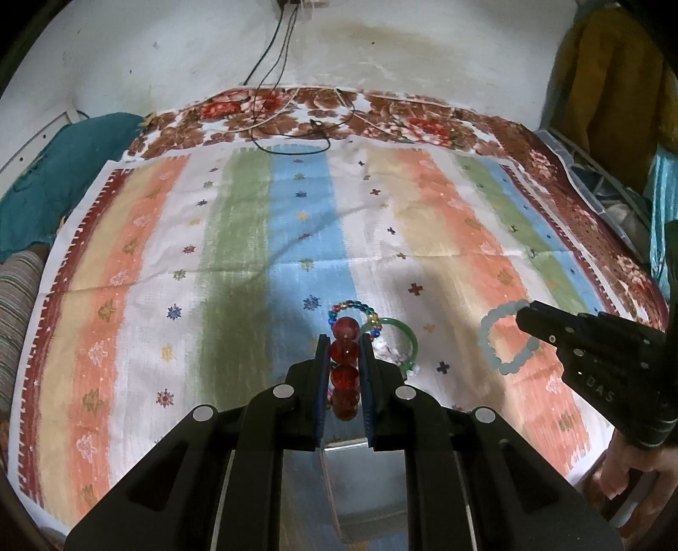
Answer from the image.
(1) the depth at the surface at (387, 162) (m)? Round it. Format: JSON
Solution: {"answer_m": 0.57}
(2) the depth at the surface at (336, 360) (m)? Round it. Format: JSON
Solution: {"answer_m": 0.12}
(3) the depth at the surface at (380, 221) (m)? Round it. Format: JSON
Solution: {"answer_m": 0.43}
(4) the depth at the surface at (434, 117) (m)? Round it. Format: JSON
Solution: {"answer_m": 0.75}
